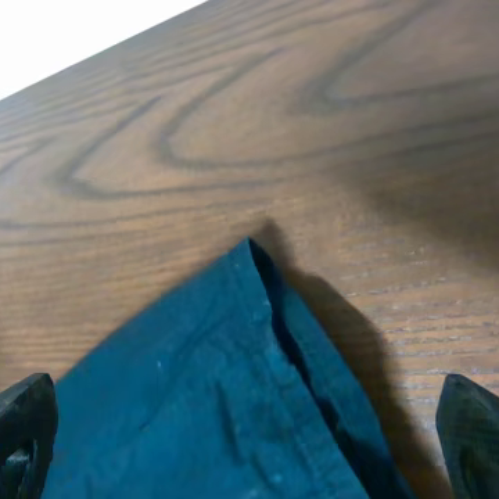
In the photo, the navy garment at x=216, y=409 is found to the left of the gripper.
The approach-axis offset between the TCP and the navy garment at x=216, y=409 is 11.0 centimetres.
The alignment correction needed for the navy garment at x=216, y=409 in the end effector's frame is 1.6 centimetres to the left and 10.7 centimetres down.
